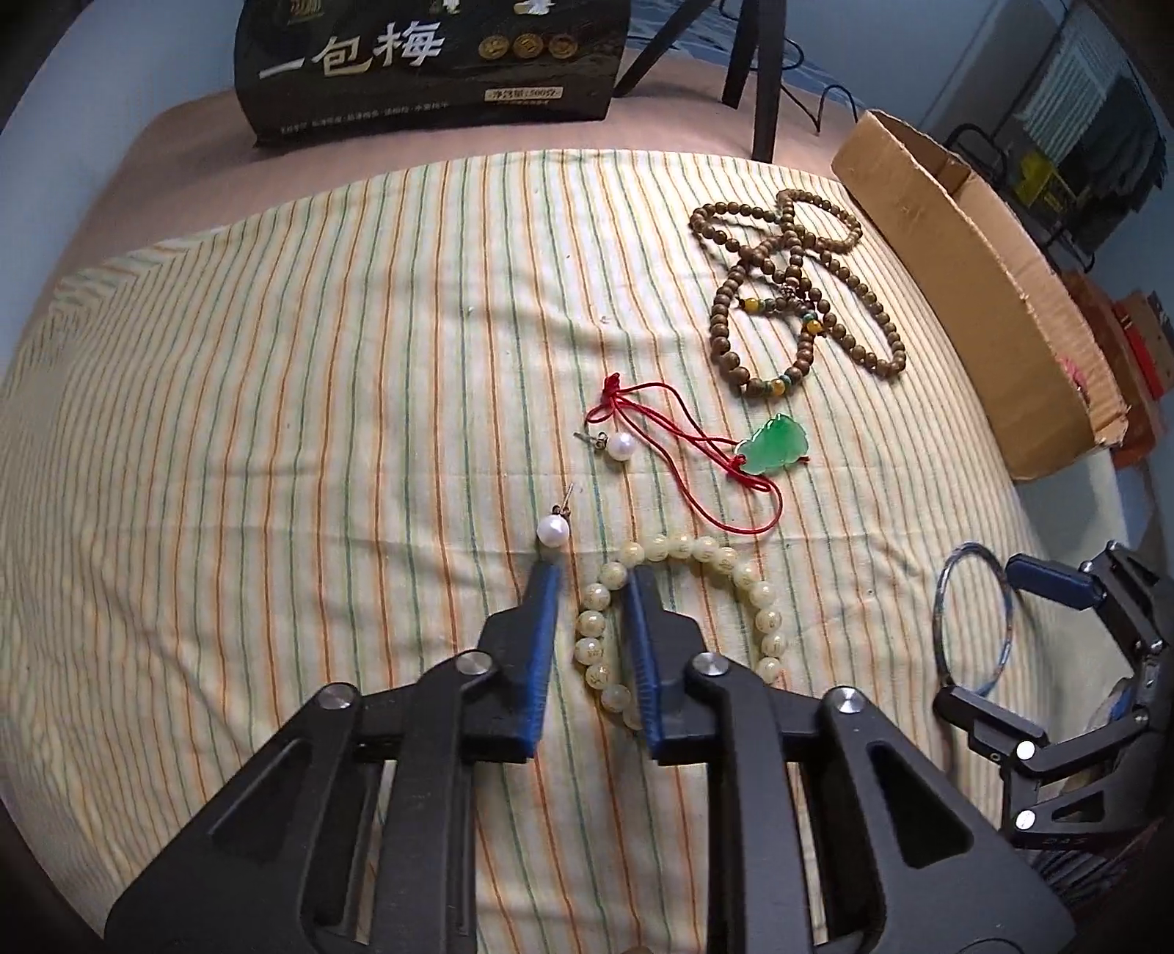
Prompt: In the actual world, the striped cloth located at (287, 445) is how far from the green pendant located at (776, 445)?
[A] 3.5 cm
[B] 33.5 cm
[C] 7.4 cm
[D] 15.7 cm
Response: D

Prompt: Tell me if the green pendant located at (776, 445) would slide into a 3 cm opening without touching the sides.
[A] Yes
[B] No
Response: A

